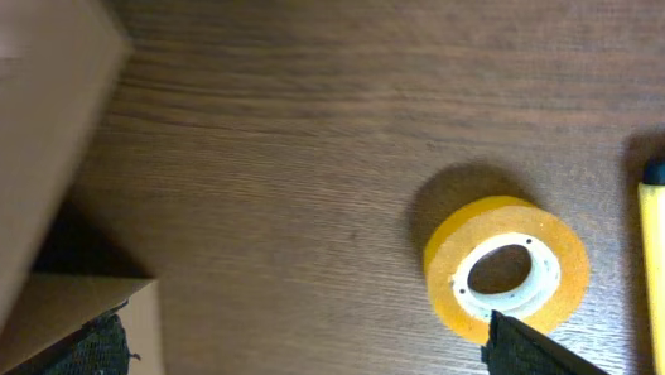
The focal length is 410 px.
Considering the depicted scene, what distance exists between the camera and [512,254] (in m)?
0.17

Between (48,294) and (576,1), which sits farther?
(48,294)

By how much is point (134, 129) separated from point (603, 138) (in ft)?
0.64

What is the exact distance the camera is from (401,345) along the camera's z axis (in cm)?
18.4

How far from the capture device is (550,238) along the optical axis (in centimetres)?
15.1

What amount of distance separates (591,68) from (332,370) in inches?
6.49

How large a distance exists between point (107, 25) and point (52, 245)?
0.11 m

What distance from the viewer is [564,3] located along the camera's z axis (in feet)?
0.50

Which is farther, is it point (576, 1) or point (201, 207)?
point (201, 207)

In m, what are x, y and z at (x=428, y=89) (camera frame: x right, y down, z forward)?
(0.038, -0.039, 0.165)

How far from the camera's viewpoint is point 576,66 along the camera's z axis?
0.515ft

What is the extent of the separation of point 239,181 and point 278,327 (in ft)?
0.23

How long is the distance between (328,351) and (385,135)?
10.2cm

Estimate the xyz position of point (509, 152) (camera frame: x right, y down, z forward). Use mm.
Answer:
(69, -14, 165)

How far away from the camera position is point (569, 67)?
15.7 centimetres

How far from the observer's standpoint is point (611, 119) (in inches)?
6.24

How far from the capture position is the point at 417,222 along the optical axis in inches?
6.86

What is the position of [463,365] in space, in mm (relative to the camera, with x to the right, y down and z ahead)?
(57, 78, 182)

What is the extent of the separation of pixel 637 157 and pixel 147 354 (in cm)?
22.6

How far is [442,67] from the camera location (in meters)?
0.16
